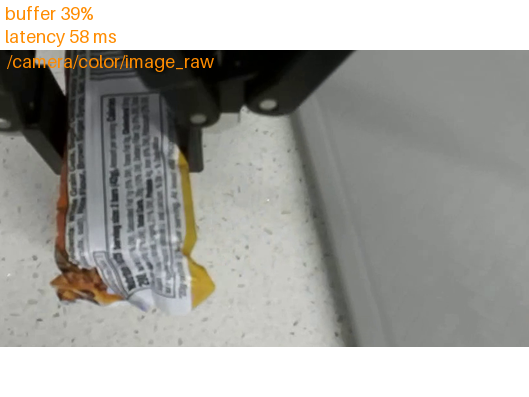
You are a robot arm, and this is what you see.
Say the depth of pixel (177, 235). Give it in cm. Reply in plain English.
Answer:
Relative to the camera, pixel (177, 235) sits at a depth of 13.4 centimetres.
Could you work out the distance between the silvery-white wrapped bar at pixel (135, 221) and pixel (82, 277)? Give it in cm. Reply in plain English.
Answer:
The distance separating the silvery-white wrapped bar at pixel (135, 221) and pixel (82, 277) is roughly 2.5 centimetres.
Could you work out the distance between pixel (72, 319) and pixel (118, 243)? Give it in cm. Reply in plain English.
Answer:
Going straight from pixel (72, 319) to pixel (118, 243) covers 10.5 centimetres.
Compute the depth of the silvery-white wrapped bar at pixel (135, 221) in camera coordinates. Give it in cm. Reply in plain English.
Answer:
The distance between the lens and the silvery-white wrapped bar at pixel (135, 221) is 13.3 centimetres.
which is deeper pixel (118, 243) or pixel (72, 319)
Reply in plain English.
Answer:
Looking at pixel (118, 243) and pixel (72, 319), the one further back is pixel (72, 319).
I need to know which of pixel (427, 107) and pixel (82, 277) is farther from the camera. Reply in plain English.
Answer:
Between pixel (427, 107) and pixel (82, 277), the one lying at greater depth is pixel (427, 107).
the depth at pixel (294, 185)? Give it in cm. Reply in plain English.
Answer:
The camera sees pixel (294, 185) at a depth of 24.7 centimetres.
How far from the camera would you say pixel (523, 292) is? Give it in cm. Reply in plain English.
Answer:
The estimated depth of pixel (523, 292) from the camera is 23.0 centimetres.
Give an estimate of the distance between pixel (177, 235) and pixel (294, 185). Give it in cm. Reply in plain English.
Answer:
distance from pixel (177, 235) to pixel (294, 185) is roughly 12.2 centimetres
